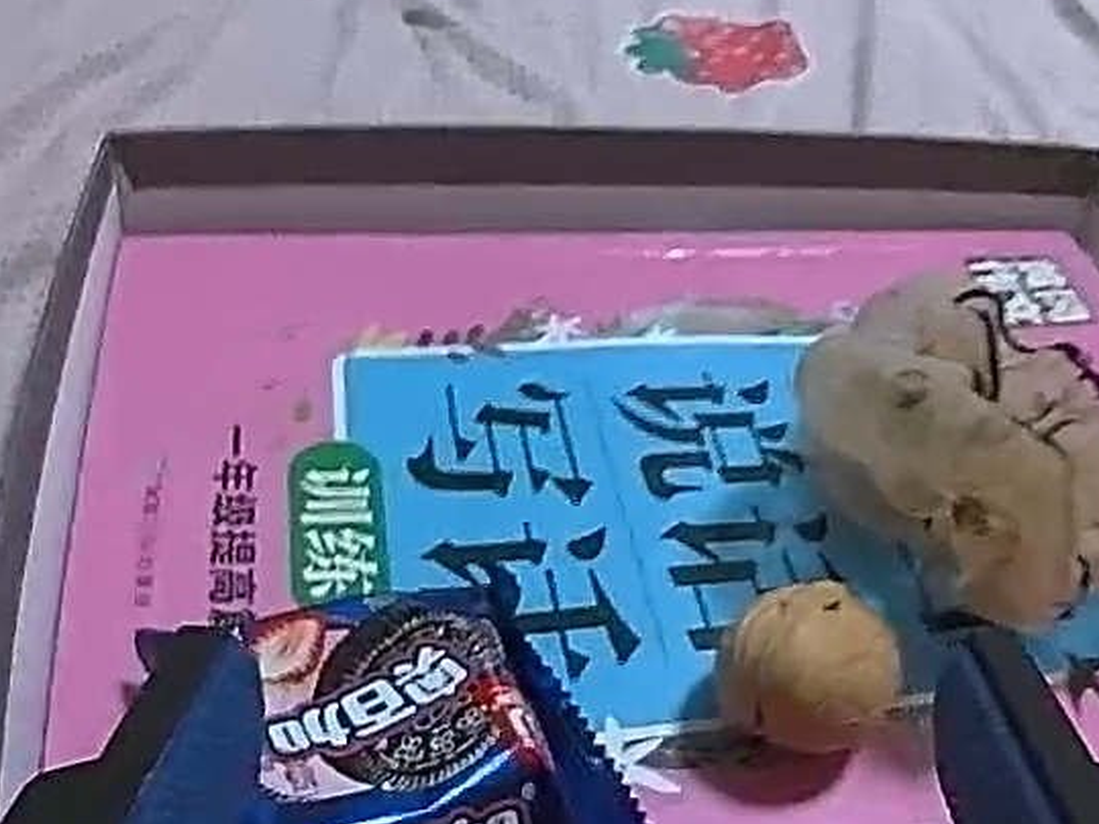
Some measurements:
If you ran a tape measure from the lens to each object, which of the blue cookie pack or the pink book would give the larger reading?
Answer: the pink book
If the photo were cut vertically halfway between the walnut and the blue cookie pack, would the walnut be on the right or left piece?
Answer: right
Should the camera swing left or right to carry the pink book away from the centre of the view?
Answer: right
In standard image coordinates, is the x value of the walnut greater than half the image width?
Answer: yes
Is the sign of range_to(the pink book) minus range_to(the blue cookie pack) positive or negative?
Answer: positive
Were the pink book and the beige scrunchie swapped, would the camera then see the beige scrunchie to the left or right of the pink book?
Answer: left
